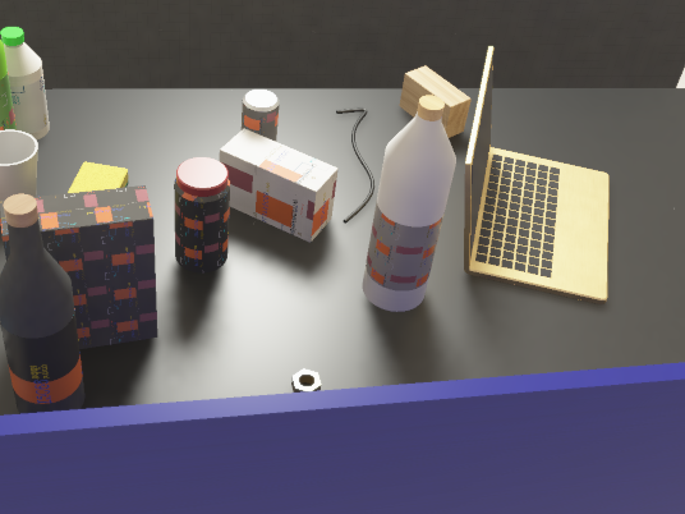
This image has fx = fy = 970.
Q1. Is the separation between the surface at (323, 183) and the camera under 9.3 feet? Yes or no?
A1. Yes

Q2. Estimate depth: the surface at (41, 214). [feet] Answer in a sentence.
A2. The camera sees the surface at (41, 214) at a depth of 3.5 feet.

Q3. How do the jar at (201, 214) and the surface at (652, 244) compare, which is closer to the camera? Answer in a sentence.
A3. Between the surface at (652, 244) and the jar at (201, 214), the nearer to the camera turns out to be the jar at (201, 214).

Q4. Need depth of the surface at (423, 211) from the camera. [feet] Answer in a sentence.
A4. The range from the camera to the surface at (423, 211) is 3.9 feet.

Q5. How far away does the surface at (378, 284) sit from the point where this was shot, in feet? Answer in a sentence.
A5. The photo places the surface at (378, 284) at a depth of 4.2 feet.

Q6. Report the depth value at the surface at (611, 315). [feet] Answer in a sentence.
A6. The estimated depth of the surface at (611, 315) from the camera is 4.4 feet.

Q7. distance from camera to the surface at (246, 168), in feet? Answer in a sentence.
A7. The camera is separated from the surface at (246, 168) by 4.5 feet.

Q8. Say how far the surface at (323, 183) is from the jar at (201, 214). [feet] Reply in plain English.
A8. Straight-line distance, the surface at (323, 183) to the jar at (201, 214): 0.6 feet.

